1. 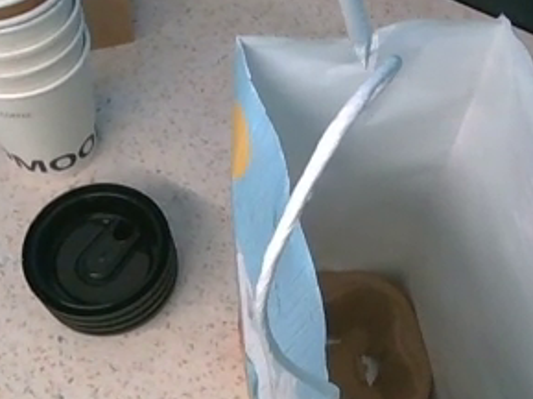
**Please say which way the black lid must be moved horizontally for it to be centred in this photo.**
right

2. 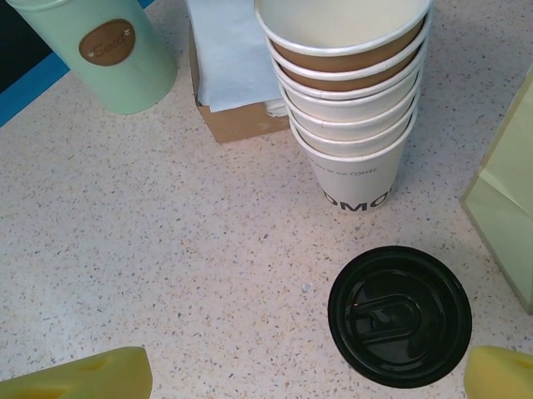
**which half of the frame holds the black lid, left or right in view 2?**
right

